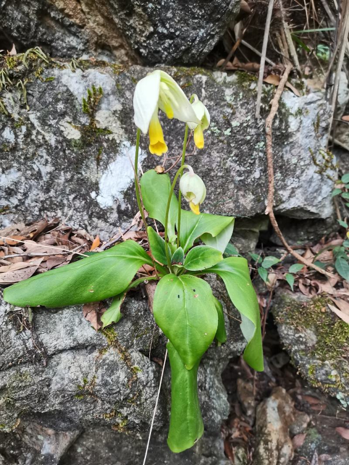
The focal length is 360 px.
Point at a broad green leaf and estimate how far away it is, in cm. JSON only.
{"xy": [82, 279], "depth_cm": 29.8}
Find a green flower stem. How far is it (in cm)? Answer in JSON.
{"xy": [179, 191], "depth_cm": 28.9}
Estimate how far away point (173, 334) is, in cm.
27.8
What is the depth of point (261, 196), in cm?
43.7
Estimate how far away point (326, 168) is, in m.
0.446
